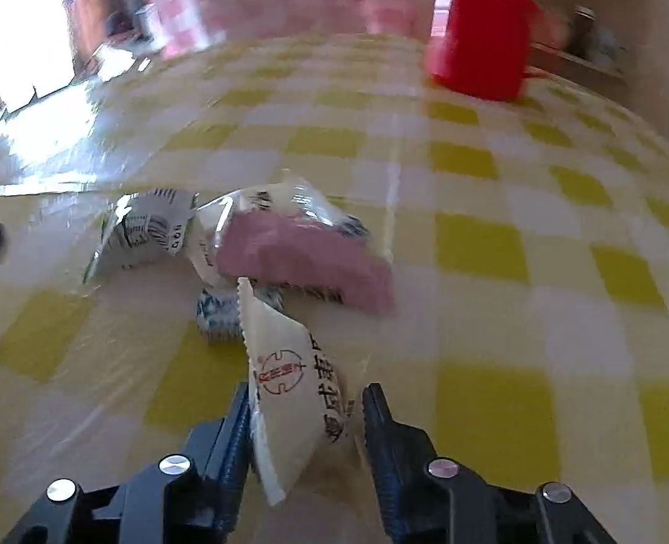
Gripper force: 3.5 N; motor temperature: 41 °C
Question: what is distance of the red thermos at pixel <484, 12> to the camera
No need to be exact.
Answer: 354 millimetres

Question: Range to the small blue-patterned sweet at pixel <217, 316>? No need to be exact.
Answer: 158 millimetres

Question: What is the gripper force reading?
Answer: The gripper force reading is 3.5 N.

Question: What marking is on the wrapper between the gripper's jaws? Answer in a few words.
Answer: A red round logo and dark lettering

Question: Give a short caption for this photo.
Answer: Gripper reaching for wrapped snacks on a table

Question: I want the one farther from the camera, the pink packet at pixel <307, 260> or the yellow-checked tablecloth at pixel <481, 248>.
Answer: The yellow-checked tablecloth

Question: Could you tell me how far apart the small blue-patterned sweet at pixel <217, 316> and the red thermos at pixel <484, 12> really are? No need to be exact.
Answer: 449 millimetres

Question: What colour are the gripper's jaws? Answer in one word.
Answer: Black

